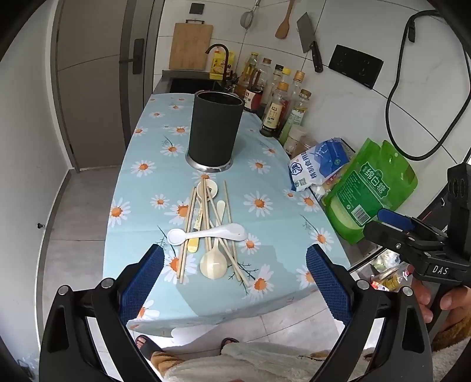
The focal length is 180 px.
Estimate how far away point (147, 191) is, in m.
0.339
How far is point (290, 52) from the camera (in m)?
0.538
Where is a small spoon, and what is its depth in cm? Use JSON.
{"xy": [213, 264], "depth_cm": 26.3}
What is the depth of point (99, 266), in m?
0.916
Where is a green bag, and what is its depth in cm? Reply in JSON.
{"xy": [378, 179], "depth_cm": 29.1}
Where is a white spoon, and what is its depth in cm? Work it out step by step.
Position in the image: (232, 231)
Edge pixels: (167, 237), (246, 231)
Size in pixels = √((246 − 167)² + (237 − 231)²) = 79 px
Physical size ≈ 13.6 cm
Distance = focal length × physical size / size in pixels = 180 × 13.6 / 79 = 31.0 cm
